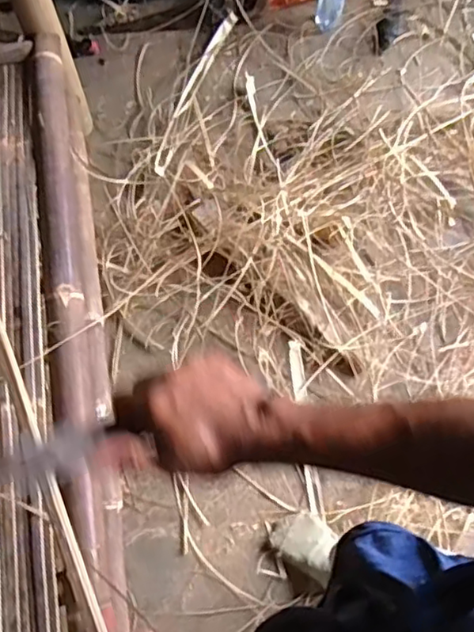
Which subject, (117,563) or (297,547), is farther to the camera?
(297,547)

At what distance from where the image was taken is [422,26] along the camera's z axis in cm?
165.8

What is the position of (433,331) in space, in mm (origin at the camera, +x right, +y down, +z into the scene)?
(450, 36, 1413)

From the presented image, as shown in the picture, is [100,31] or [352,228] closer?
[352,228]

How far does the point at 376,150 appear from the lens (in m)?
1.534

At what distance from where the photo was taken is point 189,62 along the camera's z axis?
165.9 cm

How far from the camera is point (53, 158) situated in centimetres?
119.8

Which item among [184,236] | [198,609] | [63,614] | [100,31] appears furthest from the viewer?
[100,31]

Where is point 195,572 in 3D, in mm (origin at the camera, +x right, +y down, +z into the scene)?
(-84, 525, 1250)

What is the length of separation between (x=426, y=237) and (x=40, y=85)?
2.995ft

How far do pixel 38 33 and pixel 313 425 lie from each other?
3.838ft

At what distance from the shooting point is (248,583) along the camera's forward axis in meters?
1.236

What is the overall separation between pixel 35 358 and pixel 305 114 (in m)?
0.938

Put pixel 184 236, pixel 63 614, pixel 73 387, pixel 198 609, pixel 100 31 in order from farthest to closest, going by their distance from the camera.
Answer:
pixel 100 31, pixel 184 236, pixel 198 609, pixel 73 387, pixel 63 614

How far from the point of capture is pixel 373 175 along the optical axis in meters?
1.476

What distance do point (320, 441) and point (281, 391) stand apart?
93.9cm

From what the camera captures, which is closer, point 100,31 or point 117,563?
point 117,563

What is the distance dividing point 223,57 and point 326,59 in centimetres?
27.0

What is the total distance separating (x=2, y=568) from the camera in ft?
3.119

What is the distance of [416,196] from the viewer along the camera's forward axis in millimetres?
1497

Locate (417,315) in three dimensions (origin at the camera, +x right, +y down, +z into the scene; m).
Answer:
(0.416, 0.000, 1.422)

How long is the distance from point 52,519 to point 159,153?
0.921m

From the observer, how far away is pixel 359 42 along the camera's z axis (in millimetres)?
1642
